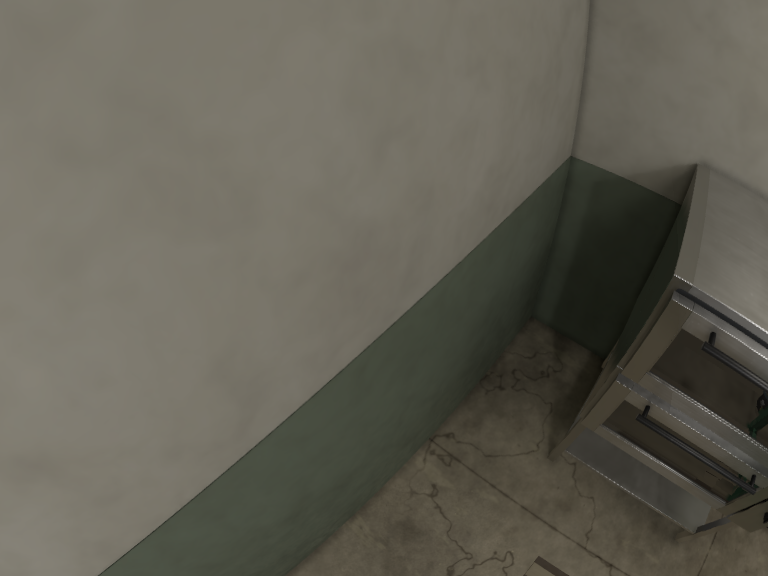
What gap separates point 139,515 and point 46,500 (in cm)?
21.7

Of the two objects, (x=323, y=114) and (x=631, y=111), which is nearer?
(x=323, y=114)

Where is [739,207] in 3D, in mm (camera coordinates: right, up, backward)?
(1144, 259, -805)

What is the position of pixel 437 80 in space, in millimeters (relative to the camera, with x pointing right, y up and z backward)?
(98, 379, -611)

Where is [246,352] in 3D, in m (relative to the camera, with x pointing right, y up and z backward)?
(-0.228, -0.107, -0.590)

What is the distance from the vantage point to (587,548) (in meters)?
1.26

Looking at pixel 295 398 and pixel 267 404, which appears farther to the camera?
pixel 295 398

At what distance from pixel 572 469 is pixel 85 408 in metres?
1.92

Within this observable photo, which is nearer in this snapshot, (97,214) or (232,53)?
(97,214)

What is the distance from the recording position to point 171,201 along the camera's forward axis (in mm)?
382

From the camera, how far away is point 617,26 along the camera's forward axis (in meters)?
0.92

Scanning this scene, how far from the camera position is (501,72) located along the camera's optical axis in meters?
0.74

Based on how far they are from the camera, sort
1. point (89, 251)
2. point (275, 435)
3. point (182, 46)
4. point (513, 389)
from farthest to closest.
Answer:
point (513, 389), point (275, 435), point (89, 251), point (182, 46)

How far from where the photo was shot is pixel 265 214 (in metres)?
0.49

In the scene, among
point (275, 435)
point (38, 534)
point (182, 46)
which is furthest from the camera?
point (275, 435)

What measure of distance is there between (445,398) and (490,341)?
1.140ft

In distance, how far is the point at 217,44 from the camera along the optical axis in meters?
0.32

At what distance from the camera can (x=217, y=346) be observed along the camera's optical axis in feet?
1.76

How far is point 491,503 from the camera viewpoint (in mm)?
1507

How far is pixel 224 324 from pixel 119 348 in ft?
0.55

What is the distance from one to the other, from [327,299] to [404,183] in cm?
26.0

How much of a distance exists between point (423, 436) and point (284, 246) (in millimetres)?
1399

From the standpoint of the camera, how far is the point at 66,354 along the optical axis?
0.34 meters
